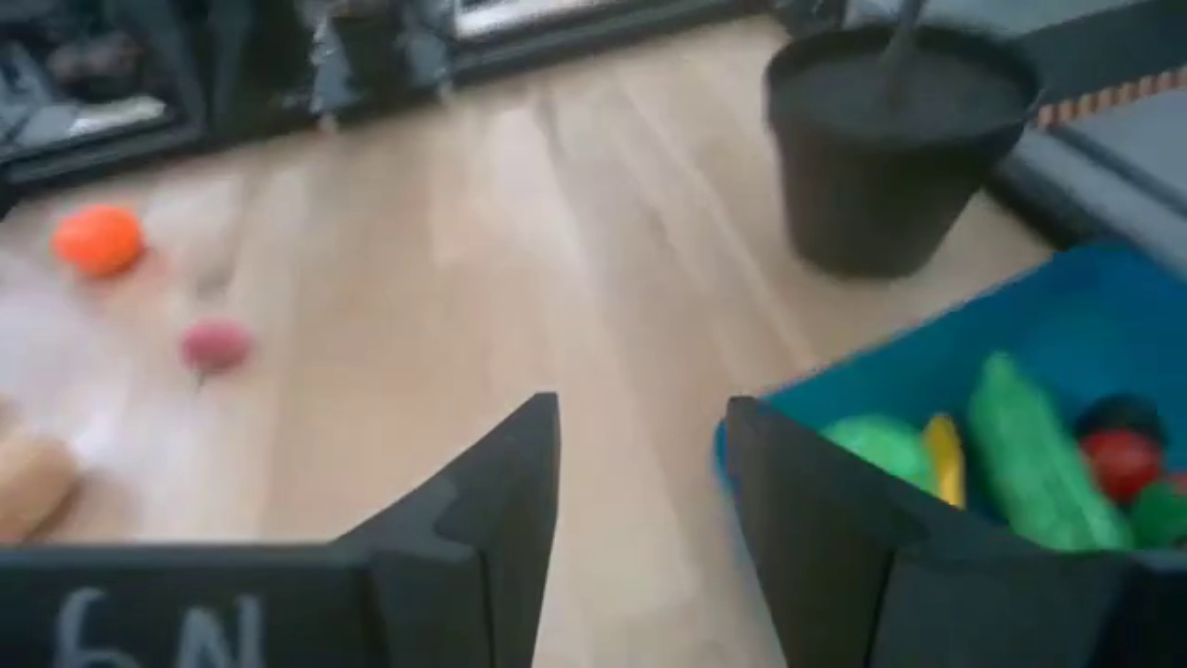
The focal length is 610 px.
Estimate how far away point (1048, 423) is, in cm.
22.6
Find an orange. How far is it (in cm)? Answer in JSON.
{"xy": [97, 234], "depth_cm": 43.0}
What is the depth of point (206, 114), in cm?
32.4
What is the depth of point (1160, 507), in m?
0.20
